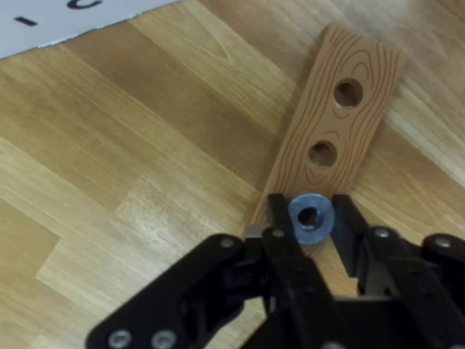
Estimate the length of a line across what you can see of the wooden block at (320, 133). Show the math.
Real size ≈ 4.0 cm
Edges: (290, 122), (366, 151)
Size in the image = √((366 − 290)² + (151 − 122)²) = 81 px
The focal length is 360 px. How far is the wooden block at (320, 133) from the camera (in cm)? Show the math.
Depth = focal length × real size ÷ size in the image = 360 × 4.0 ÷ 81 = 17.8 cm
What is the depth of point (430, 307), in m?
0.08
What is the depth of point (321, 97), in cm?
16.8
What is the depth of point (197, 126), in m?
0.17
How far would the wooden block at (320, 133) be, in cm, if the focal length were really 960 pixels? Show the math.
Depth = focal length × real size ÷ size in the image = 960 × 4.0 ÷ 81 = 47.4 cm
